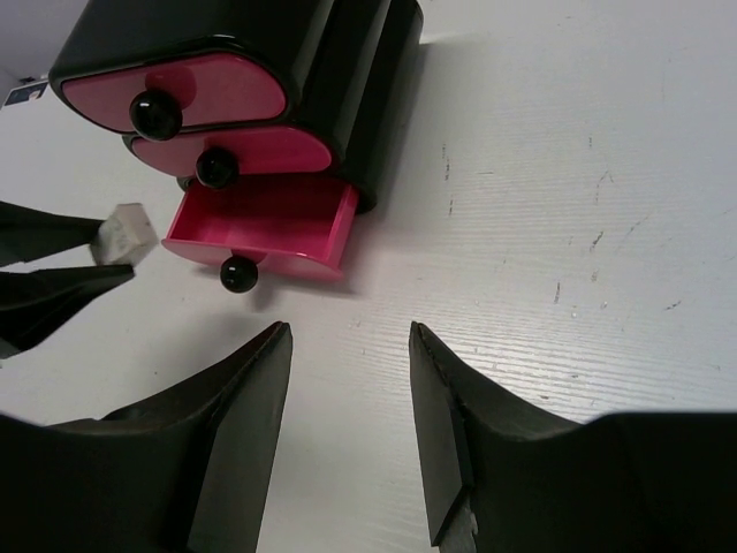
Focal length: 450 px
Find the true width of the small black knob at (154, 110). In millimetres, please.
31
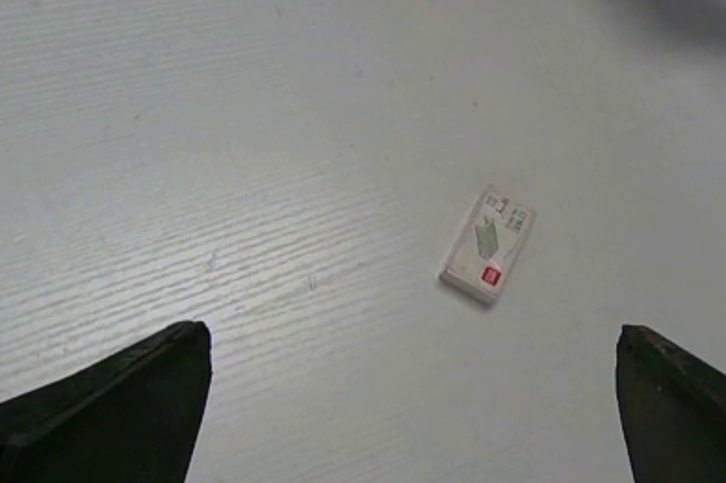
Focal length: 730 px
Find the true width of the small white eraser block at (496, 231). In millimetres, please.
29
